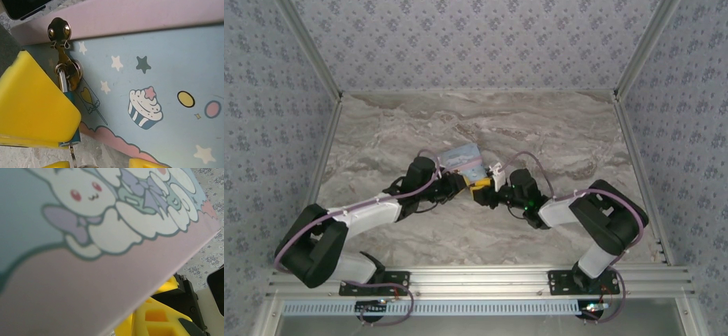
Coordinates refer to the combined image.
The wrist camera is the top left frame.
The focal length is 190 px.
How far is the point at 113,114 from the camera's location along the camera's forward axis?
8.7cm

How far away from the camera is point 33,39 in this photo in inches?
4.60

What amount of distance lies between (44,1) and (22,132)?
107 mm

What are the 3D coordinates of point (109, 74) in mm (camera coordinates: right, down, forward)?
(-1, -4, 83)

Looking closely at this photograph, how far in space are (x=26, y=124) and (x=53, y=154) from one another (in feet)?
0.514

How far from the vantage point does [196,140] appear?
0.062 metres

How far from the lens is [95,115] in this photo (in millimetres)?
97

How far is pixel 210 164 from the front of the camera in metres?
0.062

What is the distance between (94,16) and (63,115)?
4.2 cm

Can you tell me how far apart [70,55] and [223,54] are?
7.0 cm

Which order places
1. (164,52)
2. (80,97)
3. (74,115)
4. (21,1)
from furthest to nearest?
(21,1) > (80,97) > (74,115) > (164,52)

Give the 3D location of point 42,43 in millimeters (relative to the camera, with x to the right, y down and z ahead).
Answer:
(-42, -25, 116)

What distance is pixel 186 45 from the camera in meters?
0.055

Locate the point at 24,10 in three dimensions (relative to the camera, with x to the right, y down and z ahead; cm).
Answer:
(-6.1, -5.2, 13.3)

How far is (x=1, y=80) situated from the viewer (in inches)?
2.59

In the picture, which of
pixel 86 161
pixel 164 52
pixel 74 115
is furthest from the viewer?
pixel 86 161

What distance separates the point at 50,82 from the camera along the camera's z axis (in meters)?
0.076

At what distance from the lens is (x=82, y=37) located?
0.087m

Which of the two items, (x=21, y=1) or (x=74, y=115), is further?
(x=21, y=1)

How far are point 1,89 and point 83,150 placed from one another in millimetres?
152

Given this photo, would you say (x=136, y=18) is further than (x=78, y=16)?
No

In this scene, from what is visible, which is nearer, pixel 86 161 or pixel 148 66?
pixel 148 66
